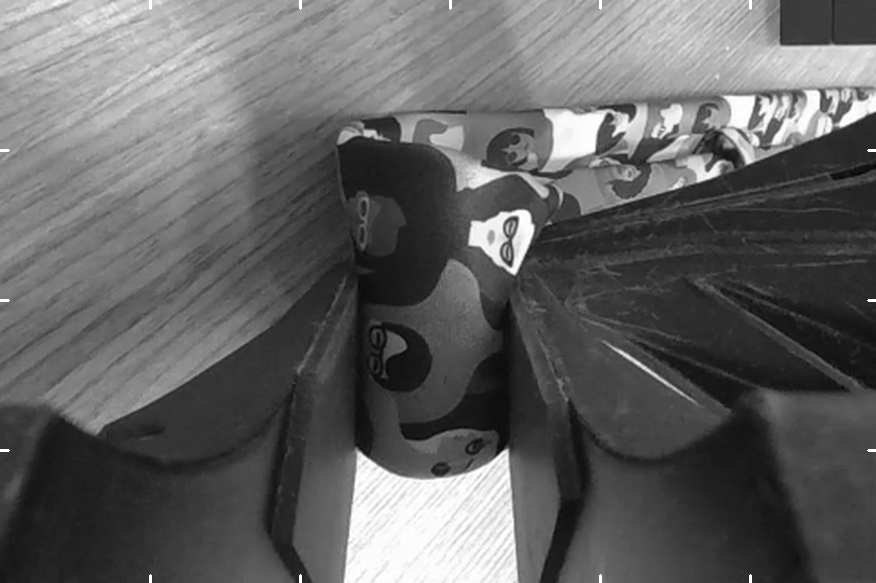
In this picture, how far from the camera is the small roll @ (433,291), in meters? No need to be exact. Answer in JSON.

{"result_m": 0.12}

